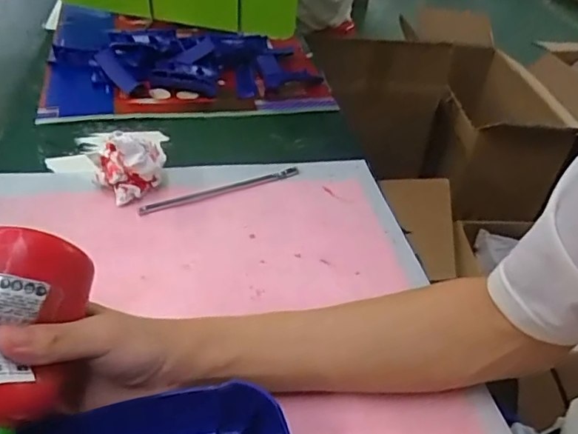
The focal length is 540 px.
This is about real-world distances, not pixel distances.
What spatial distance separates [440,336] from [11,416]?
0.858ft

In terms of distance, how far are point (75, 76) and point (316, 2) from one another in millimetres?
1034

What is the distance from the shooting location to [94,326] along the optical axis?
0.304 meters

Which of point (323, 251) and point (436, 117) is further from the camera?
point (436, 117)

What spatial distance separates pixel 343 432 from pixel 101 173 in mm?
333

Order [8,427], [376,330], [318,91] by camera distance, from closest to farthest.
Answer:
[8,427] < [376,330] < [318,91]

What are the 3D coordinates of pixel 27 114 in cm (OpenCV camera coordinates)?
(-31.4, -12.3, 65.1)

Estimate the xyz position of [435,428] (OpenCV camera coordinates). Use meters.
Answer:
(0.100, 0.144, 0.369)

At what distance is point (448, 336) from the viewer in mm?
369

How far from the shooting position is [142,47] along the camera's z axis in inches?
29.05

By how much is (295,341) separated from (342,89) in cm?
101.6

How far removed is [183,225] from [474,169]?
934 mm

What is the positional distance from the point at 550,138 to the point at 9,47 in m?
1.106

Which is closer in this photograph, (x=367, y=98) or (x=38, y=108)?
(x=38, y=108)

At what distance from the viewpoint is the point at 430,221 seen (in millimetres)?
1314

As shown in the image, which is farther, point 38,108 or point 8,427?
point 38,108

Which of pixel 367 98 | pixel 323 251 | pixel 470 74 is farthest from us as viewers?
pixel 470 74

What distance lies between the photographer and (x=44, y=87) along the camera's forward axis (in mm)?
694

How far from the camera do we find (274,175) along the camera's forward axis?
588 mm

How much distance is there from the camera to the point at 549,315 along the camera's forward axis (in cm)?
33.8

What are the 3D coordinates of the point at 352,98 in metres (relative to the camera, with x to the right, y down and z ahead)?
(0.155, -0.288, 1.323)

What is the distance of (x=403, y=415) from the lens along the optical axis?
1.233 feet

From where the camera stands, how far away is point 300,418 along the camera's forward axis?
36.8 centimetres
